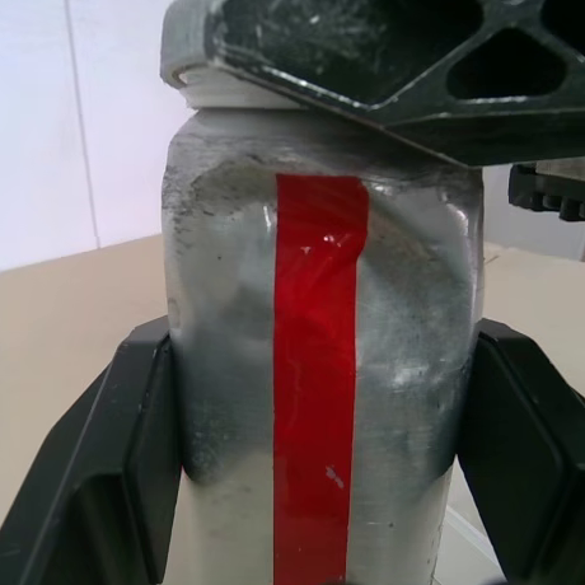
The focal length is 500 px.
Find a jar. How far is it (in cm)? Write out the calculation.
Pixel: (323, 413)
Endpoints: (170, 327), (474, 334)
Size in the image = sqrt((474 - 170)^2 + (334 - 327)^2) = 304 px
Real size: about 4.6 cm
Depth = focal length * real size / size in the image = 500 * 4.6 / 304 = 7.6 cm
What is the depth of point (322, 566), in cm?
8.1
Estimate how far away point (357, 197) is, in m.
0.063
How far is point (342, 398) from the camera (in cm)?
7.1
